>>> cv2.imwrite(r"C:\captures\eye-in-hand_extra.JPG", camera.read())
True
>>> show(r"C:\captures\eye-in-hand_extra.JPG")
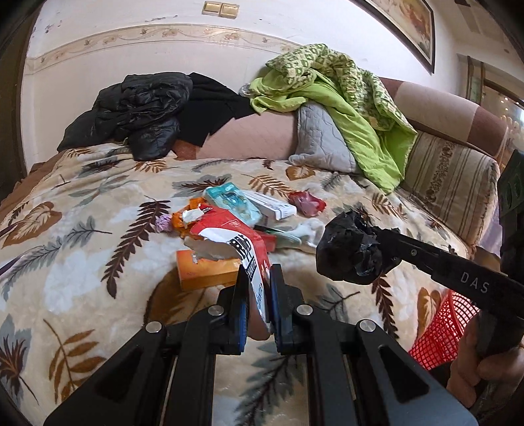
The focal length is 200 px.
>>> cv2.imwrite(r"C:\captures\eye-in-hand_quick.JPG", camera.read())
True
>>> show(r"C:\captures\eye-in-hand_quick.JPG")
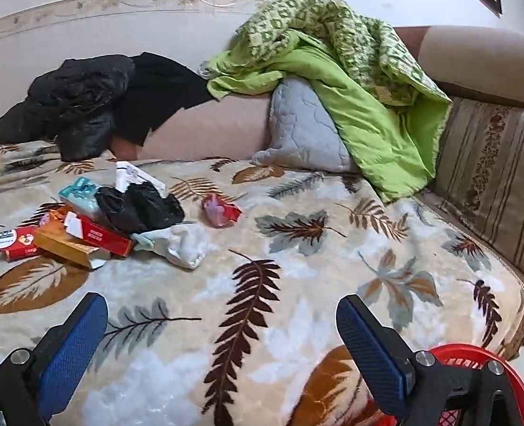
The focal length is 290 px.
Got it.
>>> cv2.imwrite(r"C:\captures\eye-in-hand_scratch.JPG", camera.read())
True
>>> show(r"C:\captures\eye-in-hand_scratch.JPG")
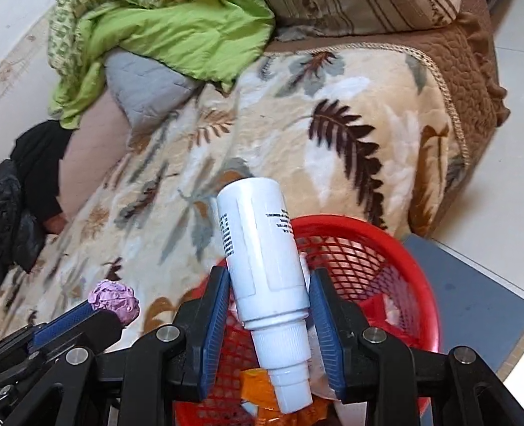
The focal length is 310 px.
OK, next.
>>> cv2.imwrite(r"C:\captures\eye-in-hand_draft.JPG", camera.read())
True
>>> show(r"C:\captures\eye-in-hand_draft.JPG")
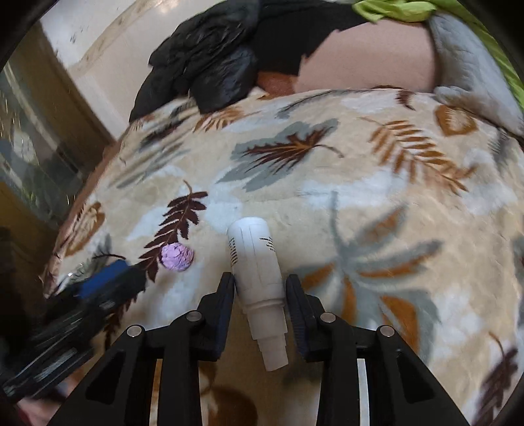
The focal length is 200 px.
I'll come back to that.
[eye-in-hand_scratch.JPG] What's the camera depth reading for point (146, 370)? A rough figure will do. 0.07 m
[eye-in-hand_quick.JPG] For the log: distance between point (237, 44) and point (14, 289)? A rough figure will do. 0.98 m
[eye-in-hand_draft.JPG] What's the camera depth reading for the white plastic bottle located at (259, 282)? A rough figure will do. 0.11 m
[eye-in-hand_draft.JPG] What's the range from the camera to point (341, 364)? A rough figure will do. 0.05 m
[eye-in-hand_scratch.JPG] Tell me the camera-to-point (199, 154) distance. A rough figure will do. 0.45 m
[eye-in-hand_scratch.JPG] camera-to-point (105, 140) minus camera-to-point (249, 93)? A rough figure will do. 0.33 m
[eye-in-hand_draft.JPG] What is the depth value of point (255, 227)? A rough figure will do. 0.13 m
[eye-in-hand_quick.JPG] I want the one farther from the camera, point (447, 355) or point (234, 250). point (234, 250)
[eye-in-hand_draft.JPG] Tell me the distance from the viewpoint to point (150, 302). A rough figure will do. 0.17 m
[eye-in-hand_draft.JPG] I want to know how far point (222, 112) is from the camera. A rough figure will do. 0.36 m
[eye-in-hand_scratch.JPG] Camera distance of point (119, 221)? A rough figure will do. 0.51 m
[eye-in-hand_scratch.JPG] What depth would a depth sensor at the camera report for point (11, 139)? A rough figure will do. 0.88 m
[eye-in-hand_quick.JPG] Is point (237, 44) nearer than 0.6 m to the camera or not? no
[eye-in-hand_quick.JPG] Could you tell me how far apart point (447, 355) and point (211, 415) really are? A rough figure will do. 0.25 m
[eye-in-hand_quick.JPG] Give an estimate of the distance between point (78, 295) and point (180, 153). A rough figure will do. 0.59 m
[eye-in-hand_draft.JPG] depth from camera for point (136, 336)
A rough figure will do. 0.06 m
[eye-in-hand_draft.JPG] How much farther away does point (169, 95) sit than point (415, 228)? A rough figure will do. 0.29 m
